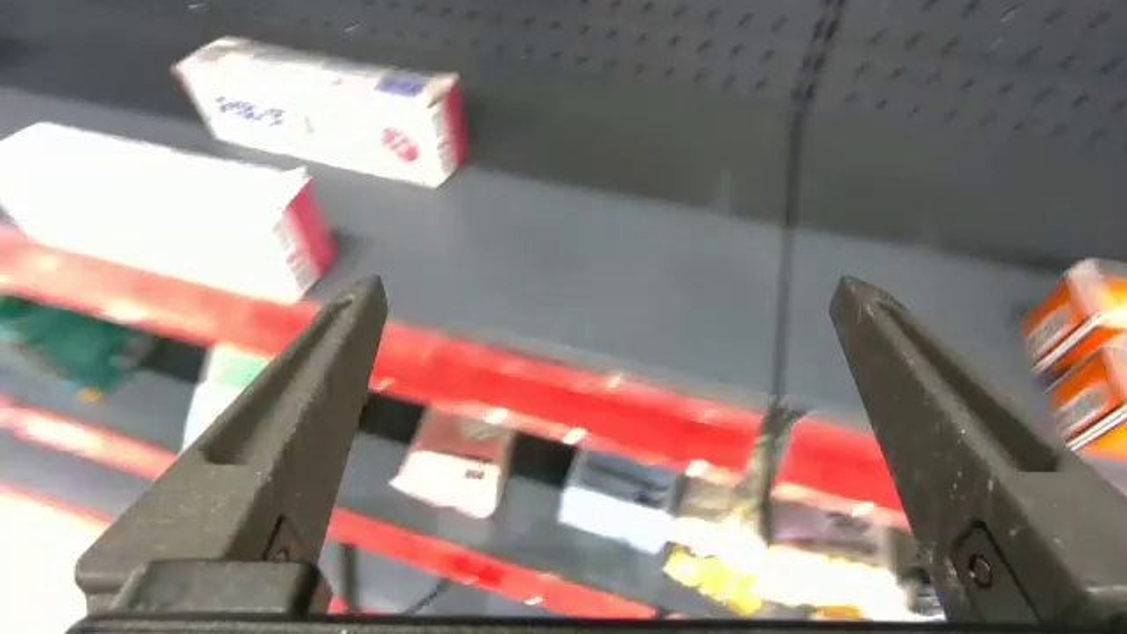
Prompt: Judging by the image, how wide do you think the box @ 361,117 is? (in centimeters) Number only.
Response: 7.0

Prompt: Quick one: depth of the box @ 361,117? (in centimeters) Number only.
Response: 37.4

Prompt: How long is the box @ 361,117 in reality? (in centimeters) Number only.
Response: 20.4

